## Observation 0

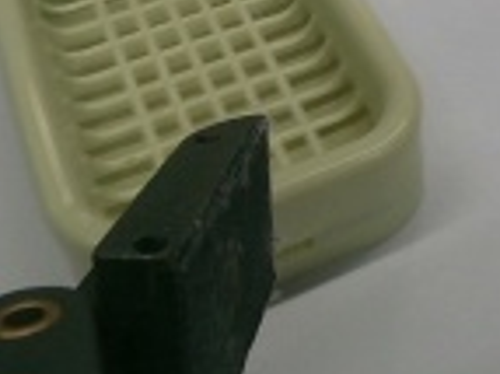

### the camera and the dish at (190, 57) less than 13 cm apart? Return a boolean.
false

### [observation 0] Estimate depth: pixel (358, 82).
18.3 cm

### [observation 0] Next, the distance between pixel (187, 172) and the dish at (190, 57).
11.8 cm

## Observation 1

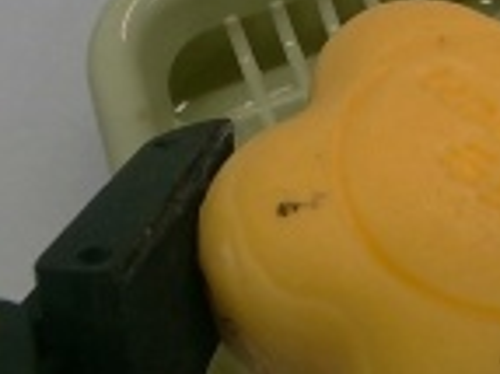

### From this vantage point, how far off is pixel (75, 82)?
16.6 cm

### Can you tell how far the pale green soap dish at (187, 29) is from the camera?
13.6 cm

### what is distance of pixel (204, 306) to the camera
8.4 cm

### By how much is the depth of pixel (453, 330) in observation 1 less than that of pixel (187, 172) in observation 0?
2.6 cm

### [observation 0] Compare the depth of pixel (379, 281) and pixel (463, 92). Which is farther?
pixel (463, 92)

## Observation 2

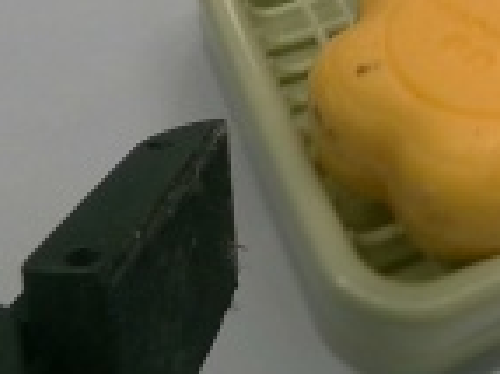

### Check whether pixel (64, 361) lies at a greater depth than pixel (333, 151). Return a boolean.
false

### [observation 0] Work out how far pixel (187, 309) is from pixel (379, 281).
11.0 cm

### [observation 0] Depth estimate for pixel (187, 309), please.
7.4 cm

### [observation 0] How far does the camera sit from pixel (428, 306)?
17.2 cm

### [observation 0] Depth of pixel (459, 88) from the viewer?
20.8 cm

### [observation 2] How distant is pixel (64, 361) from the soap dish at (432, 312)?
7.8 cm

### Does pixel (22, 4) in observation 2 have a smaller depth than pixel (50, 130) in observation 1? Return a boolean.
false

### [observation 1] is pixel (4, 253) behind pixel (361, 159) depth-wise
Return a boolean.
true

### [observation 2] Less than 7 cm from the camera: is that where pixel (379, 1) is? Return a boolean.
false

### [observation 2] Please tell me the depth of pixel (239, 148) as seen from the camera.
19.3 cm

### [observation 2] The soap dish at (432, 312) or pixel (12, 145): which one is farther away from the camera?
pixel (12, 145)

